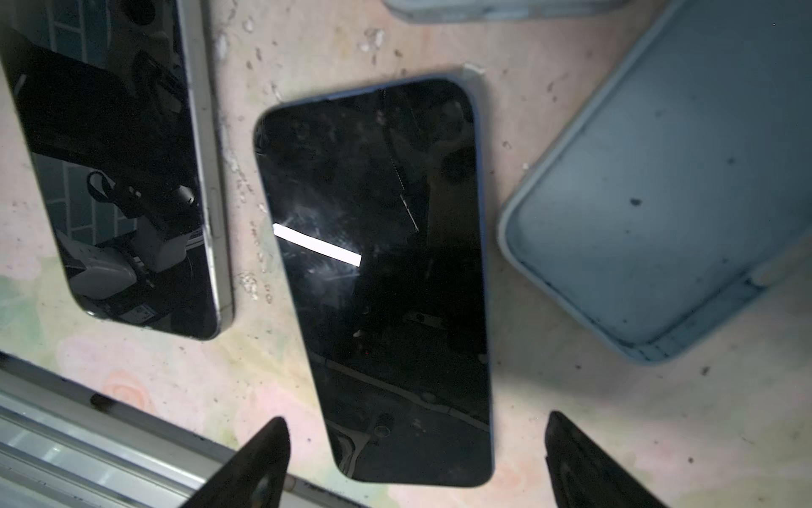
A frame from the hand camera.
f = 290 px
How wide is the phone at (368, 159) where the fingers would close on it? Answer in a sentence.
Edge to edge, the phone at (368, 159) spans 0.07 m.

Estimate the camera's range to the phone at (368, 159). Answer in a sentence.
From the viewpoint of this photo, the phone at (368, 159) is 0.09 m away.

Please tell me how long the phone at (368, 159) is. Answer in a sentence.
Along its longest axis, the phone at (368, 159) measures 0.15 m.

